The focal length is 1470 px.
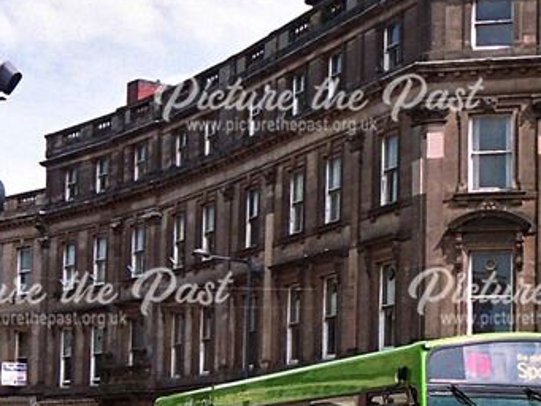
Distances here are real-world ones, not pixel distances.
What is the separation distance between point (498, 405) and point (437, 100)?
2469cm

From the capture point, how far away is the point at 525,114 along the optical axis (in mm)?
38425

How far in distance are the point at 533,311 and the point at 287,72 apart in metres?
13.9

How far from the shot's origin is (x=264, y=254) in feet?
158

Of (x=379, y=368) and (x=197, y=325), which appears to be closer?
(x=379, y=368)

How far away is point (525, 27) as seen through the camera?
38666 mm

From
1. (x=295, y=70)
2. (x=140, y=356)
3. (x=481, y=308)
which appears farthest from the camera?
(x=140, y=356)

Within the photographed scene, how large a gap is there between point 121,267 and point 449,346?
44.5 m

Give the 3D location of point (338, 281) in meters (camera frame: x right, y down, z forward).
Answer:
(2.02, 2.32, 43.43)

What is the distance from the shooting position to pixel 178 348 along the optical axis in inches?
2134

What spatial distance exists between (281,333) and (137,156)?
48.1ft

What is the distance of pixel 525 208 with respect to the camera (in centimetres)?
3796

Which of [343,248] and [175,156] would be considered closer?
[343,248]

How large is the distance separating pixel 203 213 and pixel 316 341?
10284mm

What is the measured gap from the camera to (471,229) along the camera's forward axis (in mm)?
38282

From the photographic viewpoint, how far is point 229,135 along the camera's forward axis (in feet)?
170

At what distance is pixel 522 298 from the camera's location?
37.3 m

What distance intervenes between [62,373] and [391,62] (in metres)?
26.2

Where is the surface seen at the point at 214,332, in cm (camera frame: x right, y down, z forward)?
(-194, 452, 5151)

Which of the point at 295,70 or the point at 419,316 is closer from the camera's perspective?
the point at 419,316

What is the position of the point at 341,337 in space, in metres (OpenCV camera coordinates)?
(2.08, 3.90, 42.76)

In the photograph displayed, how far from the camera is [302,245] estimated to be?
46036mm

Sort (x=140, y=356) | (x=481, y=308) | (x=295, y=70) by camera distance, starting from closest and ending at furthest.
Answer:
(x=481, y=308) → (x=295, y=70) → (x=140, y=356)
